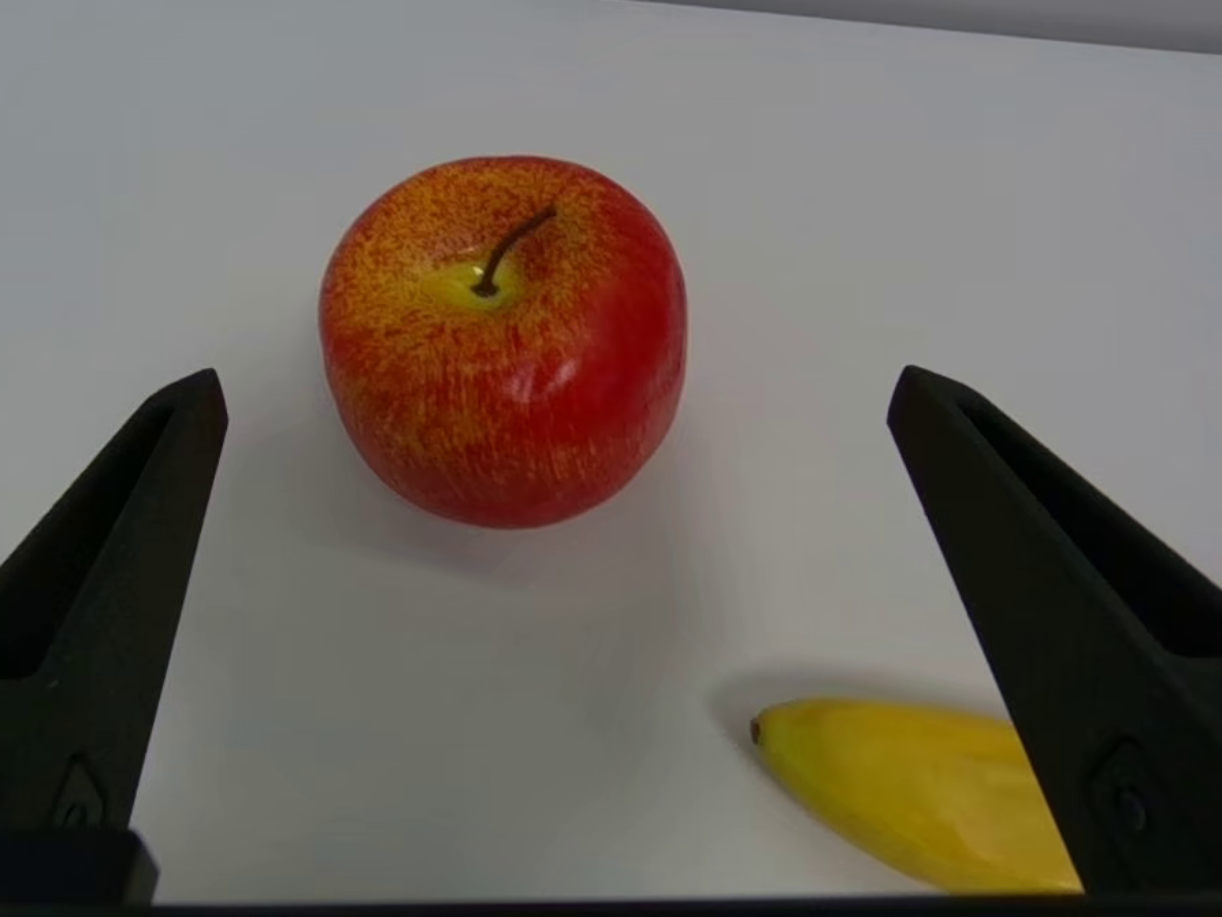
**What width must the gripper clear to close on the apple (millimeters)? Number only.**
75

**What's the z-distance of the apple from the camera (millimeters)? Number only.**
168

